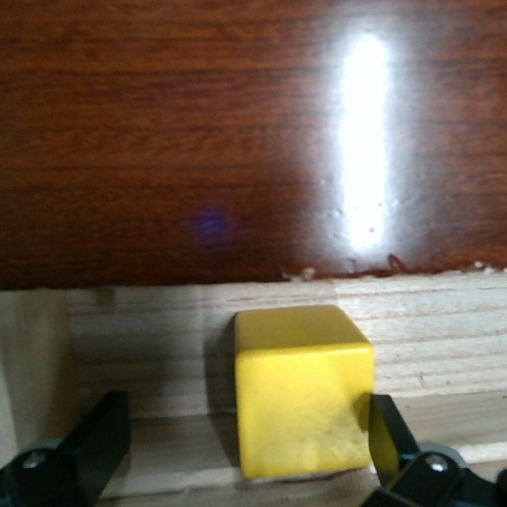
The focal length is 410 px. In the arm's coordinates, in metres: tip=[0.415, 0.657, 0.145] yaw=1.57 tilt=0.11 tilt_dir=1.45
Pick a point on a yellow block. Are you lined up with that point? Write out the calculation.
Yellow block: at (304, 404)
Spot straight below the gripper: (253, 403)
Error right in the image ~ 0.017 m
Error up in the image ~ 0.009 m
Image right, in the arm's axes = (cos(yaw), sin(yaw)) = (cos(1.57), sin(1.57)) = (0.001, 1.000)
Image up, in the arm's axes = (-sin(yaw), cos(yaw)) = (-1.000, 0.001)
Move = error right * image right + error up * image up = 0.017 * (0.001, 1.000) + 0.009 * (-1.000, 0.001) = (-0.009, 0.017) m
Goal = tip + move = (0.415, 0.657) + (-0.009, 0.017) = (0.406, 0.674) m
Length of the move = sqrt((-0.009)**2 + 0.017**2) = 0.019 m
Lined up (within 0.02 m)? 0.019 < 0.02, so yes
